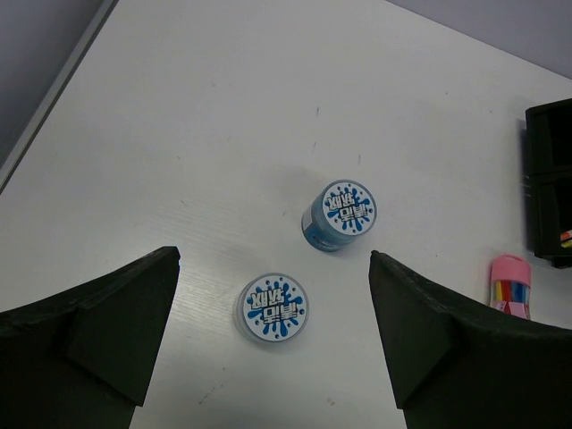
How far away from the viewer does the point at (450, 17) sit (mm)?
590mm

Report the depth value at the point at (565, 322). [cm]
46.3cm

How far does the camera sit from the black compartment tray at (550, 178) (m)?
0.480m

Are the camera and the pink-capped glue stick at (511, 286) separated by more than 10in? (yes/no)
Yes

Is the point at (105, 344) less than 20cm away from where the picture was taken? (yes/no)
Yes

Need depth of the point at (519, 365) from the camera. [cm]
5.3cm

